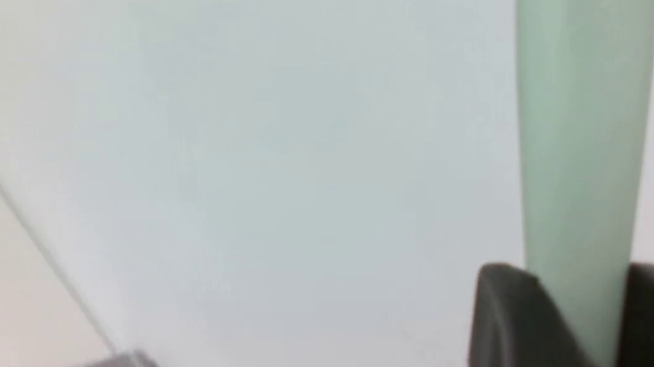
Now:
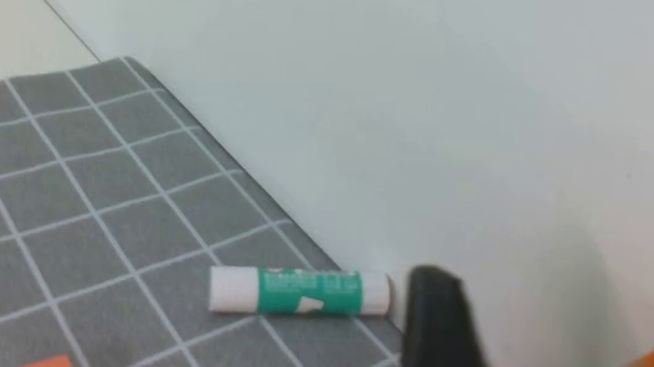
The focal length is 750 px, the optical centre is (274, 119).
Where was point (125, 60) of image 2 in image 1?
[134, 354]
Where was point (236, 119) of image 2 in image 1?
out of view
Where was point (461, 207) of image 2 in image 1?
out of view
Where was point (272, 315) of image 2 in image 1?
out of view
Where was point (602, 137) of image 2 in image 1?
out of view
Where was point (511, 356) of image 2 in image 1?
out of view
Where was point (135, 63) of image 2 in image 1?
[143, 357]
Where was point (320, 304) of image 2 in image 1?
out of view
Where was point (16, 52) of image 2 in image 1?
[30, 335]
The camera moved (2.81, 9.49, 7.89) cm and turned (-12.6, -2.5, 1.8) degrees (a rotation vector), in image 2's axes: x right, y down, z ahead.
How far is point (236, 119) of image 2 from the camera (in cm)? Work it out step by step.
Match in image 1: out of view, so can't triangulate
Depth ≈ 45.1 cm
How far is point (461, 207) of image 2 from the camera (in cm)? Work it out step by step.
Match in image 1: out of view, so can't triangulate
Depth ≈ 30.8 cm
